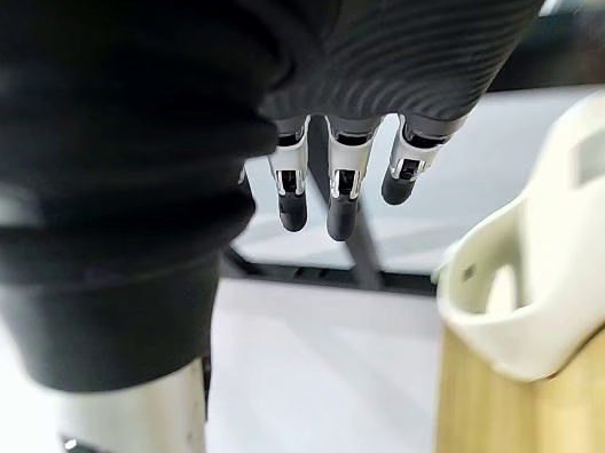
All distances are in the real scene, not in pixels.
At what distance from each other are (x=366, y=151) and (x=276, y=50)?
0.302 ft

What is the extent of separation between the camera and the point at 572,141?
14.0cm

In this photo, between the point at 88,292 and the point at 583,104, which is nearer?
the point at 88,292

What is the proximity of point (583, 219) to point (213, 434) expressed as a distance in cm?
43.6

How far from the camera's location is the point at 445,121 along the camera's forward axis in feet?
0.278

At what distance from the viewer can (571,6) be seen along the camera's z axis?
14.1cm

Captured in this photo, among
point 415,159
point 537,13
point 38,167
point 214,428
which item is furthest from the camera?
point 214,428

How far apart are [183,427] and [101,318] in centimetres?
2.7

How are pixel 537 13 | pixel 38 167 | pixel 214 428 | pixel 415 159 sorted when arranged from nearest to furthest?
pixel 38 167 < pixel 537 13 < pixel 415 159 < pixel 214 428

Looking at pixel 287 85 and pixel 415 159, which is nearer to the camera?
pixel 287 85

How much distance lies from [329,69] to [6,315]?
0.192 feet

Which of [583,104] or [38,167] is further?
[583,104]

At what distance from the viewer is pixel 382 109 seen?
0.072 metres

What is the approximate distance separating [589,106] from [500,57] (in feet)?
0.346

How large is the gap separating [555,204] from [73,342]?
7.07 inches

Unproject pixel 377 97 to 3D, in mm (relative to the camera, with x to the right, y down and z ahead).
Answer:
(15, -25, 68)

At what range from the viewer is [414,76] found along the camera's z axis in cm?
6.3

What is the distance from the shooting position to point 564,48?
0.142 meters

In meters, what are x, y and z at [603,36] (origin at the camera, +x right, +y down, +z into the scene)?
(0.119, -0.075, 0.136)

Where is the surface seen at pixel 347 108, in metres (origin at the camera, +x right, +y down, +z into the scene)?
(0.009, -0.024, 0.071)

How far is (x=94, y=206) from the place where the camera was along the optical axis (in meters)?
0.042

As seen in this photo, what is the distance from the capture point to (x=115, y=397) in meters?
0.051

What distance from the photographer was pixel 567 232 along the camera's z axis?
5.80 inches
